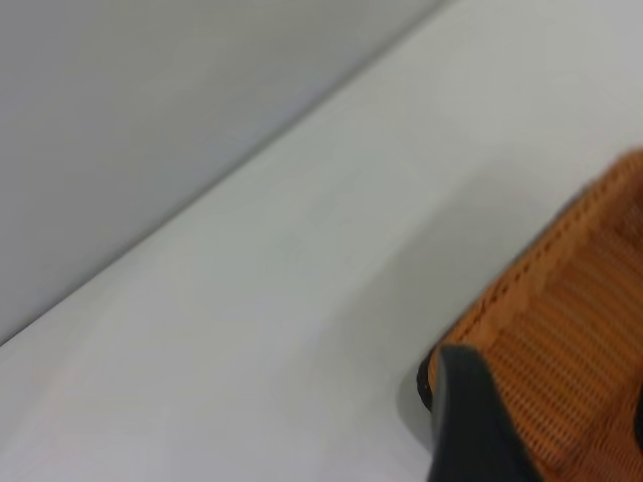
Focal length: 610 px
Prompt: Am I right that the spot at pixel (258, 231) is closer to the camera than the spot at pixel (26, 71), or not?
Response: Nope

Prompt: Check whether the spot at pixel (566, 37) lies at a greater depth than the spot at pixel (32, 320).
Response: Yep

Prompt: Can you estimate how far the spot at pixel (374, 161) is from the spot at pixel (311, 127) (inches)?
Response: 3.6 in

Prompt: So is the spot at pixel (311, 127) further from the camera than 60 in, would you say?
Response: Nope

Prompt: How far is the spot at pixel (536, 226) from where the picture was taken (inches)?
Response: 27.9 in

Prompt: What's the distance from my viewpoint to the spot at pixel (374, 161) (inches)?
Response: 29.2 in

